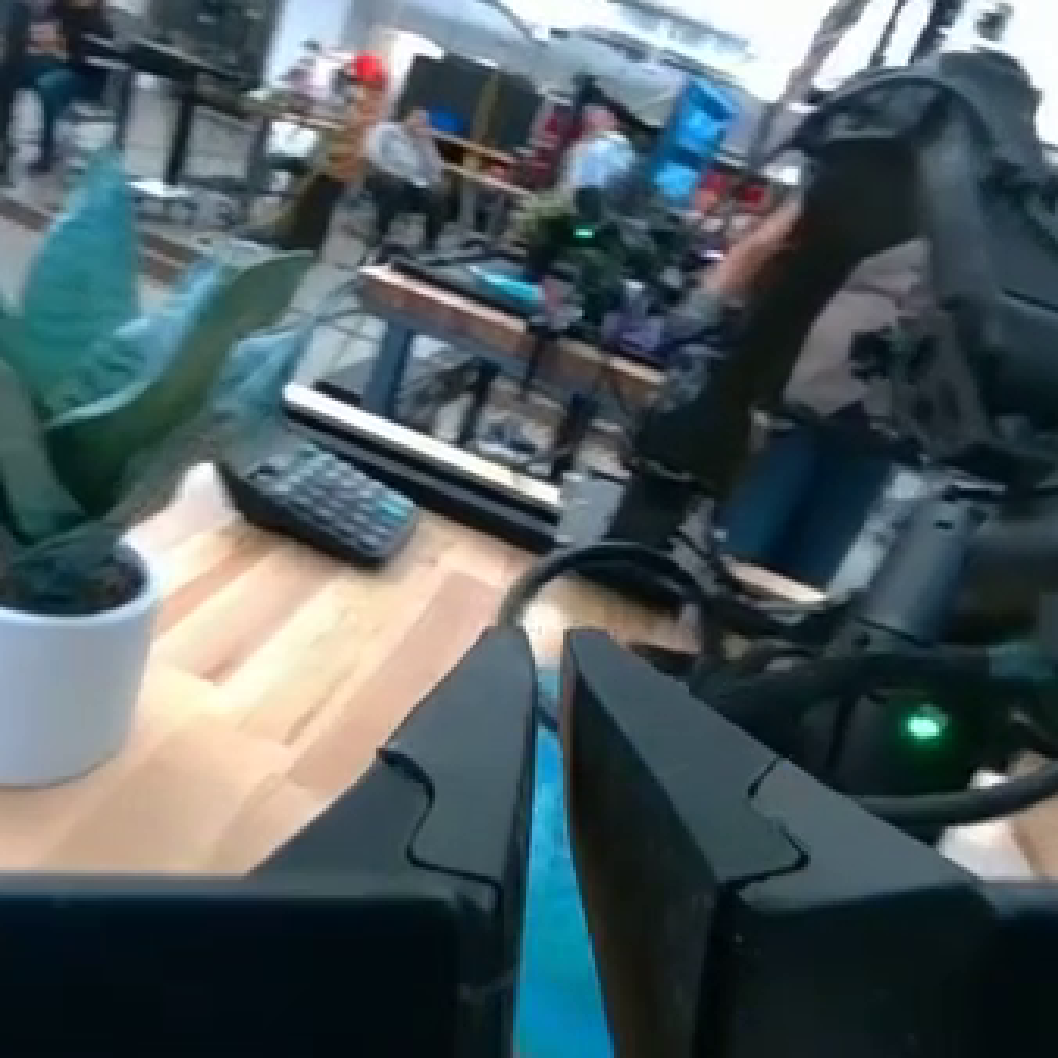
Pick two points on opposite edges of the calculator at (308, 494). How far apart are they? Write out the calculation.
Real size ≈ 12.2 cm
Endpoints: (247, 470), (409, 535)
Size in the image = √((409 − 247)² + (535 − 470)²) = 175 px
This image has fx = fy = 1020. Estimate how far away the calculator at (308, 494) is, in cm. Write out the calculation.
Depth = focal length × real size / size in the image = 1020 × 12.2 / 175 = 71.1 cm
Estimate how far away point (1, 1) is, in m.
4.25
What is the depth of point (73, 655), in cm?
37.7
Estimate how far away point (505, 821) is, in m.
0.07
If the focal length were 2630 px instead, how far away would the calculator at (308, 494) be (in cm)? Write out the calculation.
Depth = focal length × real size / size in the image = 2630 × 12.2 / 175 = 183.3 cm
